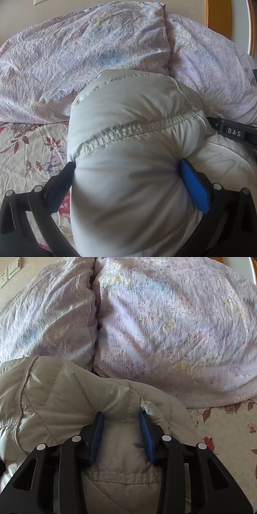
The pillows seen at column 181, row 326 lies at roughly 154 millimeters from the camera.
The range from the camera to the point at column 195, row 307 is 133 millimeters.
The camera sees the jacket seen at column 59, row 395 at a depth of 114 millimeters.
The point at column 197, row 344 is at a depth of 160 millimeters.
In this image, the depth of the point at column 89, row 320 is roughly 192 millimeters.
